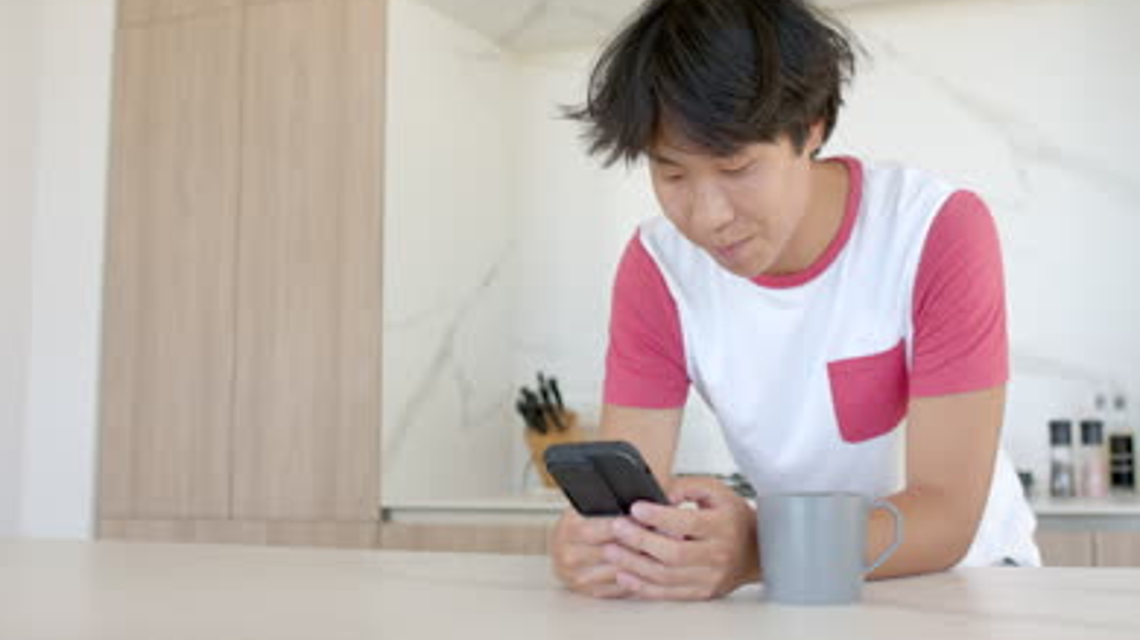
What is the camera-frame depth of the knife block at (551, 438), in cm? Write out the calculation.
Edges: (578, 413), (535, 471)
True span across the view ≈ 17.1 cm
Span in pixels = sqrt((578 - 535)^2 + (471 - 413)^2) = 72 px
Focal length ≈ 1290 px
Distance = focal length * true span / span in pixels = 1290 * 17.1 / 72 = 306.4 cm
